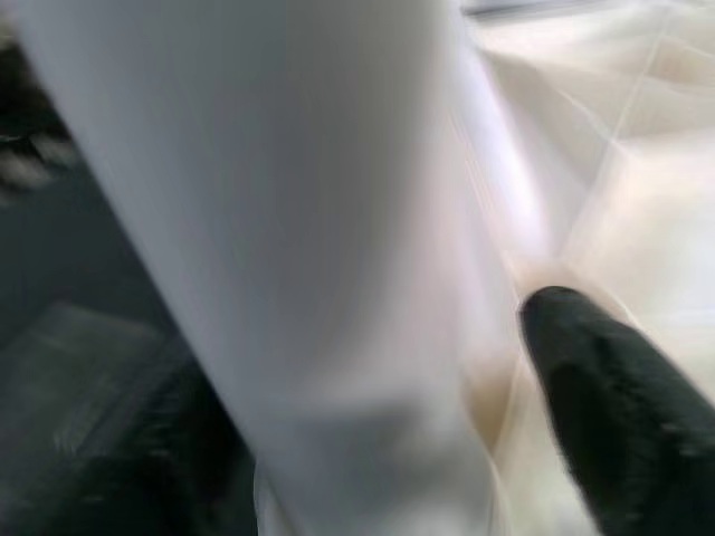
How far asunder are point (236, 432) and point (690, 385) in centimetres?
6.8

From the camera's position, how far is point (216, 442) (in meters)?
0.070

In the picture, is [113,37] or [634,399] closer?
[634,399]

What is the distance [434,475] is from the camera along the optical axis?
80 millimetres

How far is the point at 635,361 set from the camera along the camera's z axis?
6.8 cm

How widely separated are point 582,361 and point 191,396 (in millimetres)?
62

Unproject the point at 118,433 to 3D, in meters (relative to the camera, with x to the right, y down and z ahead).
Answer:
(-0.032, 0.023, 0.060)

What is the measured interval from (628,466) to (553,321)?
26 millimetres

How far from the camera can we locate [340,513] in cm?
7.8

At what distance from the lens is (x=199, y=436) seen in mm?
67

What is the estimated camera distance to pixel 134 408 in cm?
6.4

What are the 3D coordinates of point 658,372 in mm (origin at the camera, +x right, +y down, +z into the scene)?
(44, 16, 66)

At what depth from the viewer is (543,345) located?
83mm

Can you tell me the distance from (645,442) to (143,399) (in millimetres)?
71

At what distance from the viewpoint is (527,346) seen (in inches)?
3.56
